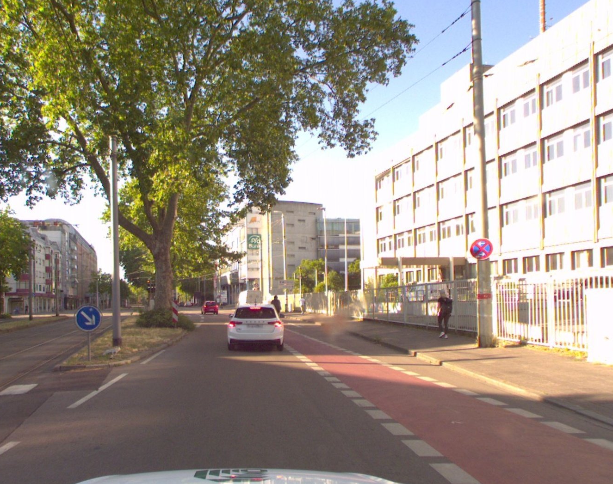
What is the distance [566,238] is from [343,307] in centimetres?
2018

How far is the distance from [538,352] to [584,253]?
1284 inches

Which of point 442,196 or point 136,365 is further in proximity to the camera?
point 442,196

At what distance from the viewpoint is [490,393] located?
770 cm

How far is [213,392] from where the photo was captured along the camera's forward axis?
6.99m

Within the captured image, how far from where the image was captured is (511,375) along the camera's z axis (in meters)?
9.17

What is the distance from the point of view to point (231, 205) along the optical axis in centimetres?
1763

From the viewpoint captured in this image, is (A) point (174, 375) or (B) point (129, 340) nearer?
(A) point (174, 375)

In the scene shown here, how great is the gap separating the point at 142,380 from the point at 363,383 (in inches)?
162

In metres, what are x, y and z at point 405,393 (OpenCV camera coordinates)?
(1.55, 2.44, 7.47)

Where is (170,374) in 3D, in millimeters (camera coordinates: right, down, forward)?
(-2796, 2661, 8615)

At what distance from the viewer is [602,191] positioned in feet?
129

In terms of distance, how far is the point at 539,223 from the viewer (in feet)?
144

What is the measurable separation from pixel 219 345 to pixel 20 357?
6.13 meters

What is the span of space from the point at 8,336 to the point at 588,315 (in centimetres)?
2210

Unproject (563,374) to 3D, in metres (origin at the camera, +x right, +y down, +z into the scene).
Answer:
(4.63, 2.49, 9.10)

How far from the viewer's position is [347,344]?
16.3m

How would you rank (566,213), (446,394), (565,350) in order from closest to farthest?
(446,394) < (565,350) < (566,213)

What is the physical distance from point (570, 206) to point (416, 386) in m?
38.8

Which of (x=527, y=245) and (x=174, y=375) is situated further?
(x=527, y=245)

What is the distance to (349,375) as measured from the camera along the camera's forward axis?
9082 millimetres

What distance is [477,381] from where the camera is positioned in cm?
899

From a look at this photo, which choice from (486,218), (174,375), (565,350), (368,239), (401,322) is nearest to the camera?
(174,375)
